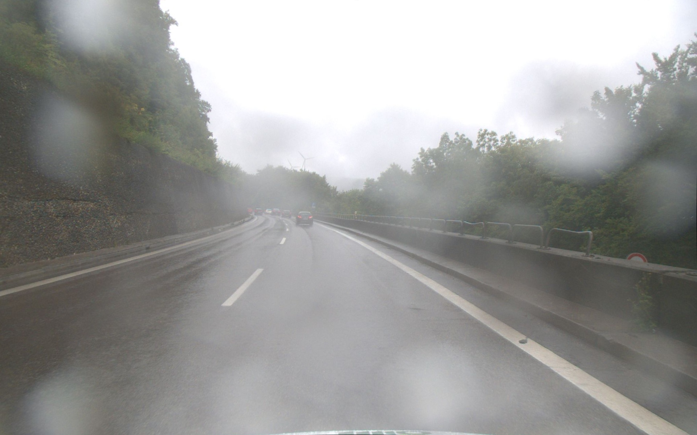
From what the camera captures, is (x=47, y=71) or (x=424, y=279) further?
(x=47, y=71)

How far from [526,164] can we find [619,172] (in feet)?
53.1

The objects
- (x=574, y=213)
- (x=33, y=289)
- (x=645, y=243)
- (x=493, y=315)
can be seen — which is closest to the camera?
(x=493, y=315)

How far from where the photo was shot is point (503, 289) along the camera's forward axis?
35.2ft

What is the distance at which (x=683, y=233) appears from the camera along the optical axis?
24945 mm

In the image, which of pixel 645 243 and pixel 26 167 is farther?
pixel 645 243

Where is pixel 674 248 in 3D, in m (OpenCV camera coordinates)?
(13.53, 1.39, 24.77)

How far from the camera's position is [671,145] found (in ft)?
77.4

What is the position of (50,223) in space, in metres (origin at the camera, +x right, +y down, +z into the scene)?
(-8.08, 0.25, 15.60)

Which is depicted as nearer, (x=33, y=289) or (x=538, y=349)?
(x=538, y=349)

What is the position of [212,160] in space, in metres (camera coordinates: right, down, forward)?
(-12.87, -4.66, 53.16)

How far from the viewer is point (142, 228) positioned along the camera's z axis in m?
23.9

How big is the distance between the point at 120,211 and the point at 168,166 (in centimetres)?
1036

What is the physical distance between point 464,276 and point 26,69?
13.9 meters

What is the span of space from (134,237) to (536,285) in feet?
54.0

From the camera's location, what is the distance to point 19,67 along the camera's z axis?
54.1 ft

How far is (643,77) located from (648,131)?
2868 millimetres

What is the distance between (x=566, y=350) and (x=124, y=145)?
21803 millimetres

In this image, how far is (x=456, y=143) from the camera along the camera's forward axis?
208 feet

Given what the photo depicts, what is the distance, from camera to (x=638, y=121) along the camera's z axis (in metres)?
32.1

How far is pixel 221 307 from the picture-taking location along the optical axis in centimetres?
916

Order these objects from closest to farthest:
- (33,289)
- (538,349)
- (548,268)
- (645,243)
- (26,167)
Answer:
(538,349), (548,268), (33,289), (26,167), (645,243)

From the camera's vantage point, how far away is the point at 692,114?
84.6 ft
